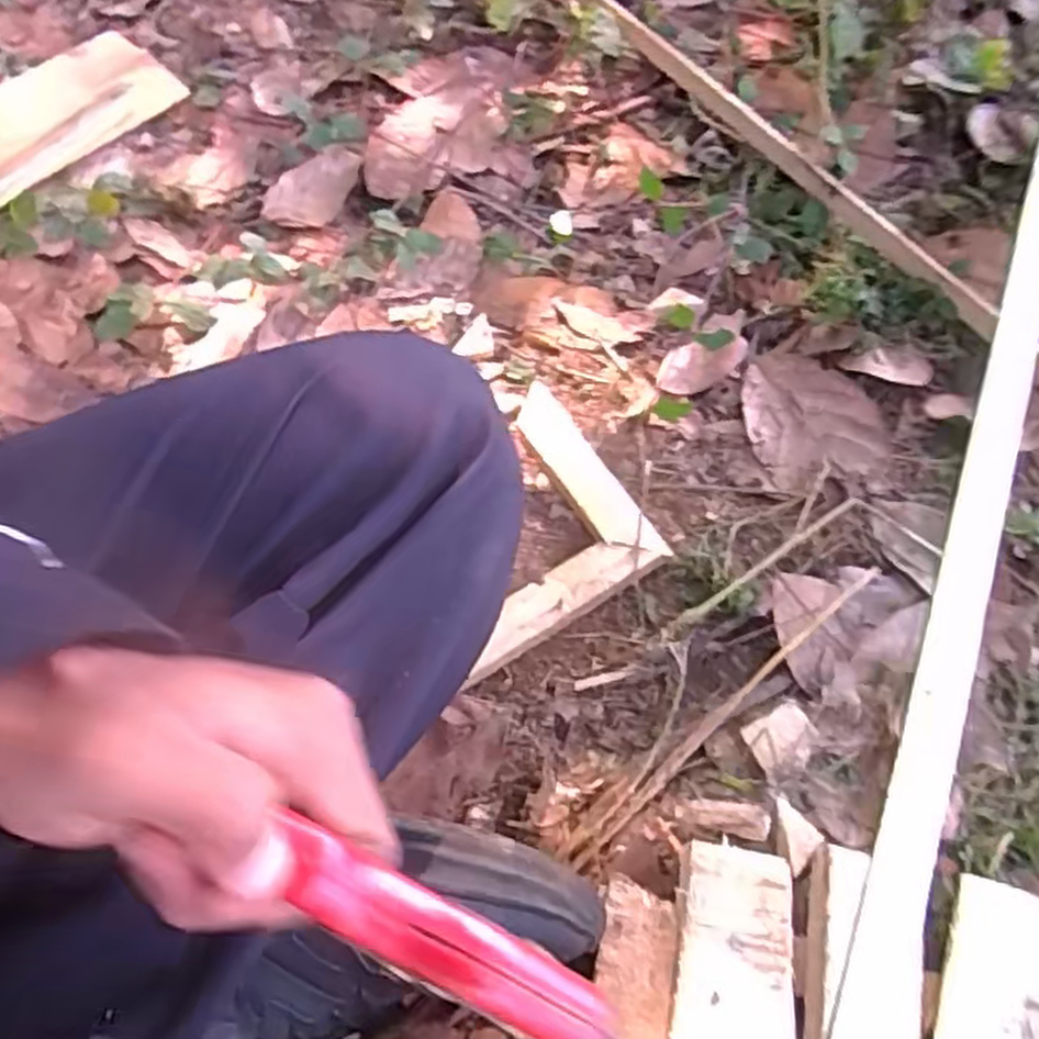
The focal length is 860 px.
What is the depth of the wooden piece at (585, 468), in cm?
57.8
